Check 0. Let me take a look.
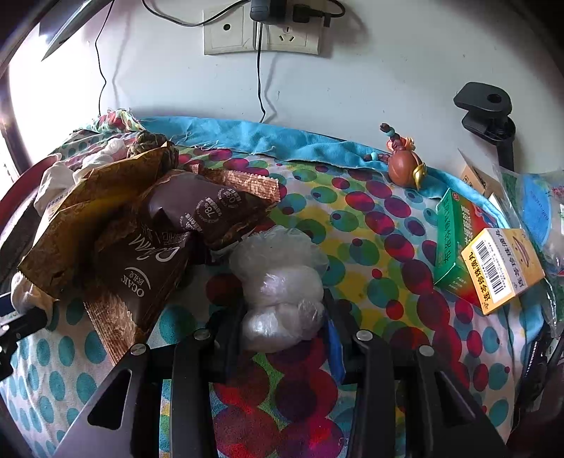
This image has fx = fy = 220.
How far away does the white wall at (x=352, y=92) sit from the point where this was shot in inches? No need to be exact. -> 9 inches
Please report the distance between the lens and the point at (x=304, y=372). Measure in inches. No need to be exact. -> 4 inches
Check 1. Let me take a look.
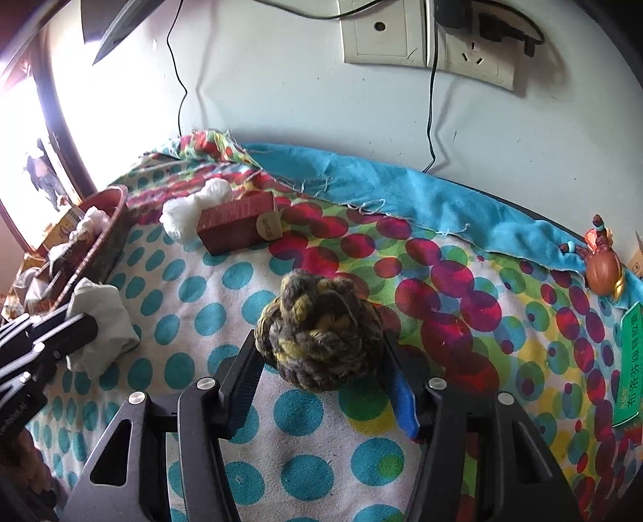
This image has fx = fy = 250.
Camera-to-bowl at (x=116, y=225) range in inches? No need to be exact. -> 8 inches
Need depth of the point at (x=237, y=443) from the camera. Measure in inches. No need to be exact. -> 4 inches
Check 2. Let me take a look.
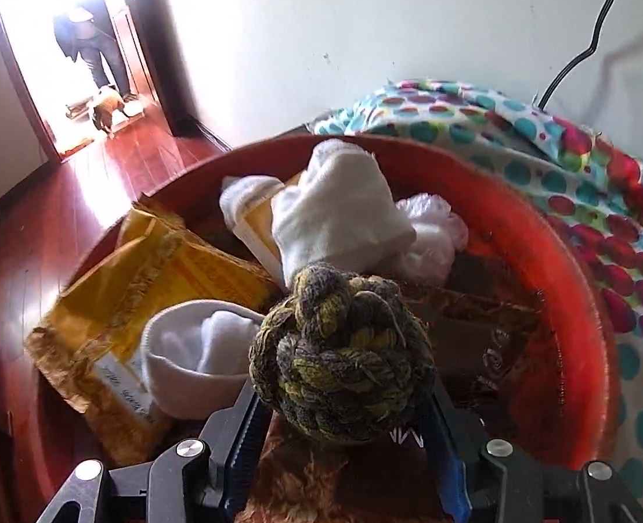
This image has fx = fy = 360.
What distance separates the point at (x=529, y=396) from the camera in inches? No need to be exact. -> 6 inches
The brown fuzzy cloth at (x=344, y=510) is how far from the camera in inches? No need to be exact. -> 4 inches
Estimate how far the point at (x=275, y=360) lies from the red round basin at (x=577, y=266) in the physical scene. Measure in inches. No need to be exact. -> 7 inches
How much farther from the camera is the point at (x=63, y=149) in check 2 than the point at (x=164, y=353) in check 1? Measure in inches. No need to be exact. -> 82 inches
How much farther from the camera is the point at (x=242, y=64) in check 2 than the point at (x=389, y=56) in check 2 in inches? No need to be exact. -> 18 inches
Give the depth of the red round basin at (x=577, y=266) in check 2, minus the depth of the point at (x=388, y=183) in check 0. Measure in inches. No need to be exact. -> -2 inches
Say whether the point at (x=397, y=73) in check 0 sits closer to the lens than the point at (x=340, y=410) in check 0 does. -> No
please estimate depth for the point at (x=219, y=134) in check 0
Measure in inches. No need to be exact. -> 10 inches
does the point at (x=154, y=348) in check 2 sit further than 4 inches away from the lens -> Yes
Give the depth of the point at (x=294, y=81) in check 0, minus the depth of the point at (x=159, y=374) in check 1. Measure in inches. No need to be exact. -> 4 inches
